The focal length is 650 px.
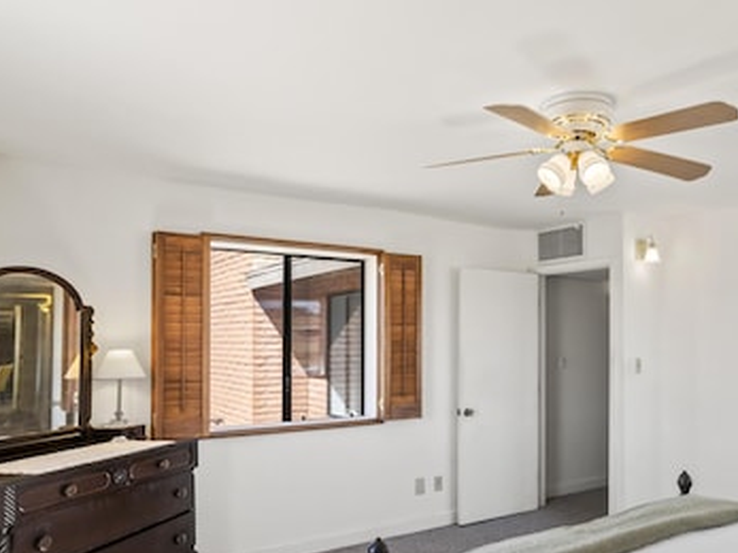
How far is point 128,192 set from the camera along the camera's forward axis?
3.94m

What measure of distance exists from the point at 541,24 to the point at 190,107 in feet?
4.93

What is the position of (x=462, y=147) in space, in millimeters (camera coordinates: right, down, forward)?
(457, -602, 3105)

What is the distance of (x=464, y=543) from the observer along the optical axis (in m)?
4.26

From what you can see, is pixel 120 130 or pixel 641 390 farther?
pixel 641 390

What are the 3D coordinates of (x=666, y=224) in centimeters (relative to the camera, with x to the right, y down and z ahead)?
(215, -38, 446)

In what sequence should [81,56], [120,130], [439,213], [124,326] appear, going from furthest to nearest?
1. [439,213]
2. [124,326]
3. [120,130]
4. [81,56]

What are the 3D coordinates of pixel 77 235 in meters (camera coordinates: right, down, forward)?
(-1.53, -0.20, 3.80)

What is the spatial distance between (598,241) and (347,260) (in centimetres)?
185

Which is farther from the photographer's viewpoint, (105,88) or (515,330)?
(515,330)

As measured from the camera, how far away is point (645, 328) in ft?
14.5

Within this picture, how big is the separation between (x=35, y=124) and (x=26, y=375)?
3.82 feet

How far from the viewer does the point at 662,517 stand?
2217 mm

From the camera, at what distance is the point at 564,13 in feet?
6.14

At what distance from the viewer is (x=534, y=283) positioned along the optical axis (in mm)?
5131

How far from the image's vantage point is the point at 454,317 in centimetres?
490

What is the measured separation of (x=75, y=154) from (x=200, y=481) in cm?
190

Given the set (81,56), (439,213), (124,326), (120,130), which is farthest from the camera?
(439,213)

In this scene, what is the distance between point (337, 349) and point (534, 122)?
297 cm

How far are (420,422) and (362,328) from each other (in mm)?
804

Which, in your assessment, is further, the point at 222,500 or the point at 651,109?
the point at 222,500

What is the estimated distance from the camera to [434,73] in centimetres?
232

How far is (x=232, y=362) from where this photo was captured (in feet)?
16.0
